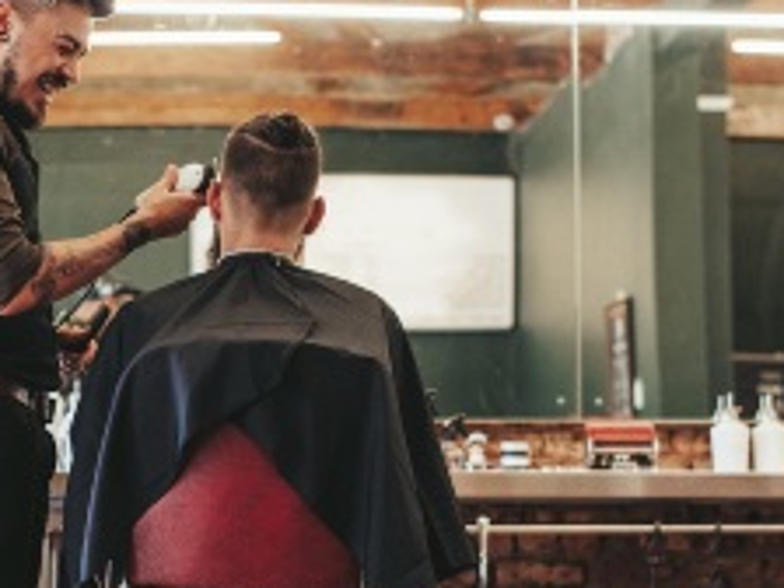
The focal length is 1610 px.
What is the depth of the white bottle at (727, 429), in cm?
382.0
